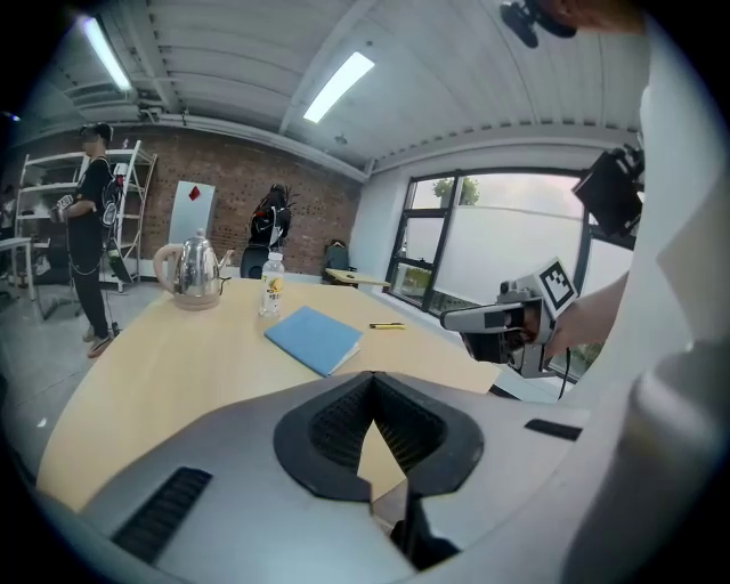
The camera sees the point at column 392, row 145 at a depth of 89 in.
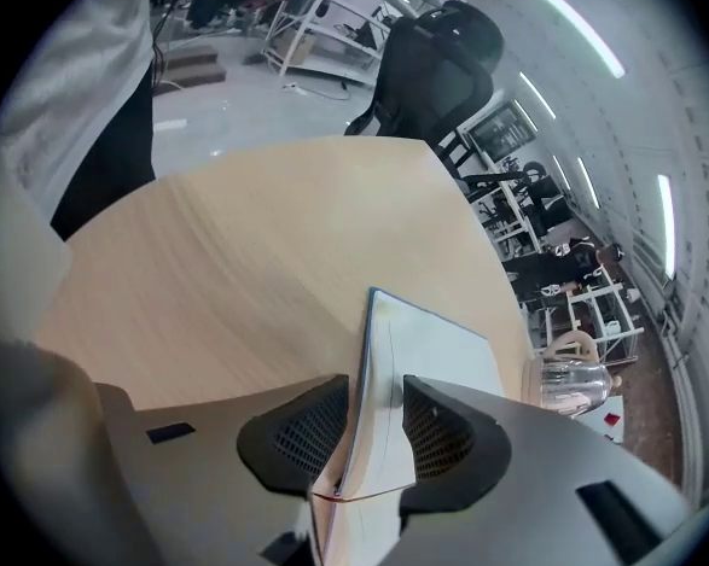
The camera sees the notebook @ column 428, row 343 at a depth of 6 in.
